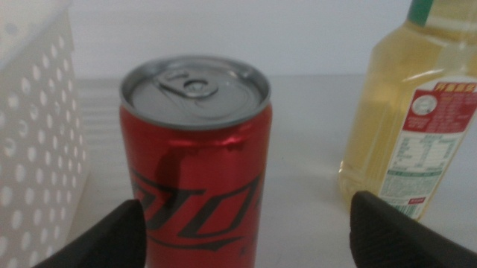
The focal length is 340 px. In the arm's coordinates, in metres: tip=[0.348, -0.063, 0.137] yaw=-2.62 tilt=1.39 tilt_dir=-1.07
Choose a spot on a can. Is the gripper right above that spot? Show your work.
Can: pixel (195, 164)
Going straight down, the gripper lands: below the image
Error right in the image ≈ -0.021 m
Error up in the image ≈ 0.007 m
Image right, in the arm's axes = (cos(yaw), sin(yaw)) = (cos(-2.62), sin(-2.62)) = (-0.867, -0.498)
Image up, in the arm's axes = (-sin(yaw), cos(yaw)) = (0.498, -0.867)
Move = error right × image right + error up × image up = -0.021 × (-0.867, -0.498) + 0.007 × (0.498, -0.867) = (0.022, 0.004) m
Goal = tip + move = (0.348, -0.063) + (0.022, 0.004) = (0.370, -0.059) m
Distance to move = √(0.022² + 0.004²) = 0.022 m
Lined up (within 0.02 m)? 0.022 ≥ 0.02, so no
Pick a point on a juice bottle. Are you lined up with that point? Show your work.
Juice bottle: pixel (417, 126)
Going straight down, the gripper lands: below the image
Error right in the image ≈ 0.102 m
Error up in the image ≈ 0.085 m
Image right, in the arm's axes = (cos(yaw), sin(yaw)) = (cos(-2.62), sin(-2.62)) = (-0.867, -0.498)
Image up, in the arm's axes = (-sin(yaw), cos(yaw)) = (0.498, -0.867)
Move = error right × image right + error up × image up = 0.102 × (-0.867, -0.498) + 0.085 × (0.498, -0.867) = (-0.046, -0.124) m
Goal = tip + move = (0.348, -0.063) + (-0.046, -0.124) = (0.302, -0.187) m
Distance to move = √((-0.046)² + (-0.124)²) = 0.132 m
Lined up (within 0.02 m)? 0.132 ≥ 0.02, so no
